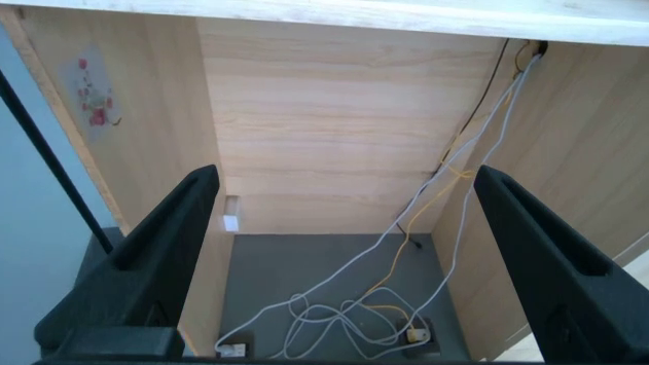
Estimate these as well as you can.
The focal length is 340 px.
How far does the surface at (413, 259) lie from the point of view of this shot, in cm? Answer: 118.0cm
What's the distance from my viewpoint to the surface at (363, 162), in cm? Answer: 100.2cm
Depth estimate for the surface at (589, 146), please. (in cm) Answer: 64.7cm
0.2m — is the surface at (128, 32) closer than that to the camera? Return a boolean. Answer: false
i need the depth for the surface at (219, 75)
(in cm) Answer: 78.3cm
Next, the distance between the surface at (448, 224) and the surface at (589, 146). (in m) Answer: 0.530m
